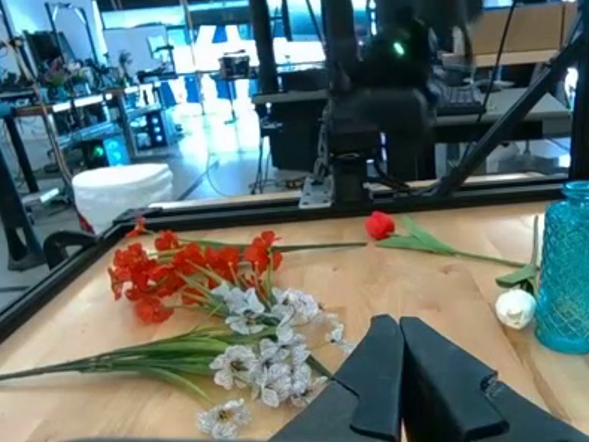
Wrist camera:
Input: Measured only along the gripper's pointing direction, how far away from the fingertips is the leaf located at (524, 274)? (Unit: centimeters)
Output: 38
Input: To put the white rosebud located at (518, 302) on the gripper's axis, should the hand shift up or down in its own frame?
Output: down
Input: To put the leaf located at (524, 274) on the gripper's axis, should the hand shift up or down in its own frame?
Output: down
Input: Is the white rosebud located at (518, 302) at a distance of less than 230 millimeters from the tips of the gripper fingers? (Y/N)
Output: N
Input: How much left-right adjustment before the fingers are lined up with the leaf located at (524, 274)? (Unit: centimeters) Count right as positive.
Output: 17
